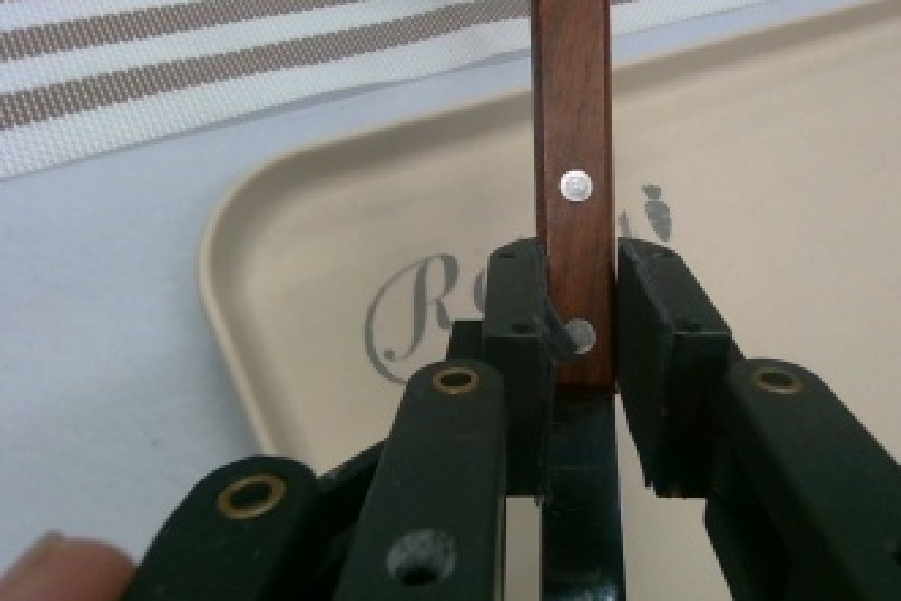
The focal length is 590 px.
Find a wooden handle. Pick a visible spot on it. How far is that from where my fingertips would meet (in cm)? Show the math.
Where the fingertips would meet: pixel (572, 293), depth: about 11.2 cm
Wooden handle: pixel (581, 284), depth: about 9.8 cm
Forward = object depth - fingertip depth = 9.8 - 11.2 = -1.4 cm
Right of the fingertips: about 0.0 cm
Down from the fingertips: about -0.2 cm
Total distance = sqrt(forward^2 + right^2 + down^2) = sqrt((-1.4)^2 + 0.0^2 + (-0.2)^2) = 1.4 cm
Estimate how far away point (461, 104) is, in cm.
16.9
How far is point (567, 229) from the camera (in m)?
0.095
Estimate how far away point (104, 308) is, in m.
0.135
